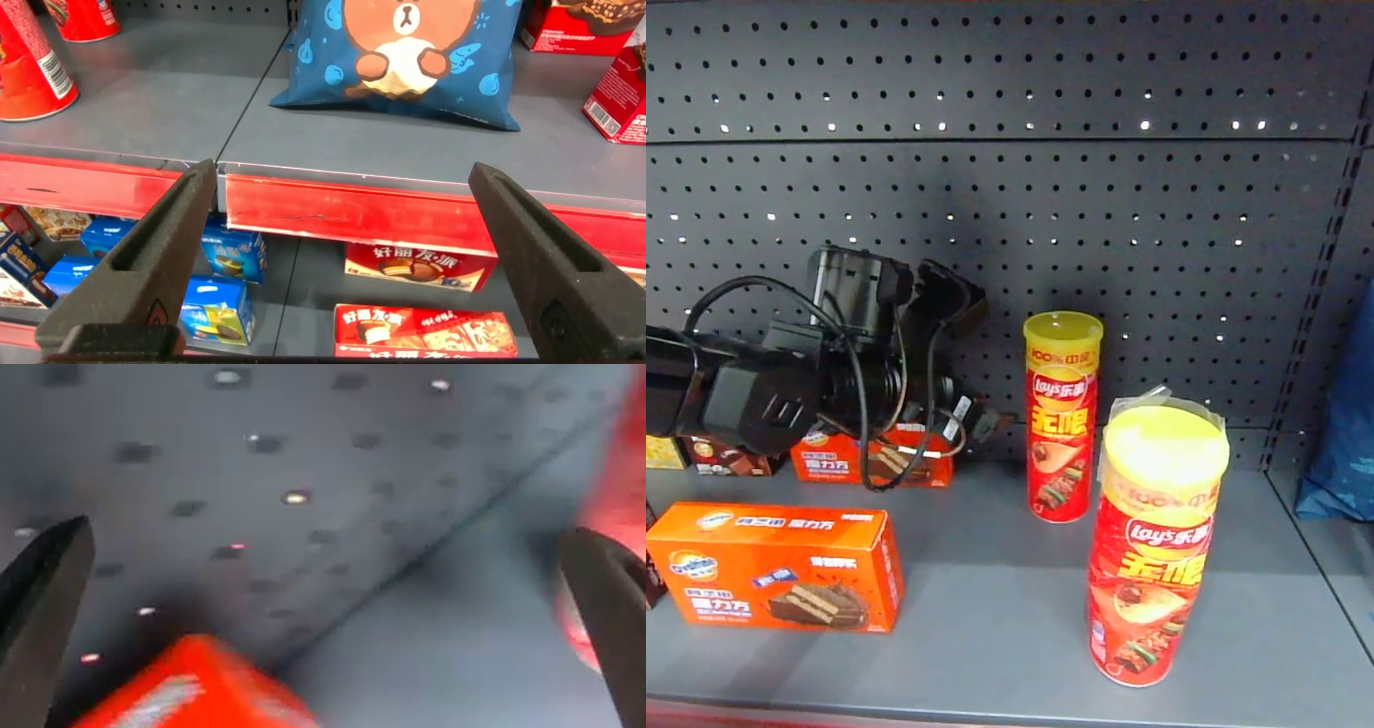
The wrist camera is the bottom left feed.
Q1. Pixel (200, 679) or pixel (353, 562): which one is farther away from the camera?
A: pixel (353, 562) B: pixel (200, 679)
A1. A

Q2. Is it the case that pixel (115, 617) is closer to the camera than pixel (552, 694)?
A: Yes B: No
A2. A

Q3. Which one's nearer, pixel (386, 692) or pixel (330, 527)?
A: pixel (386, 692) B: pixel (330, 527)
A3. B

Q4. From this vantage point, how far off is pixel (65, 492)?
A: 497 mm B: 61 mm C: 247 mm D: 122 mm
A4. D

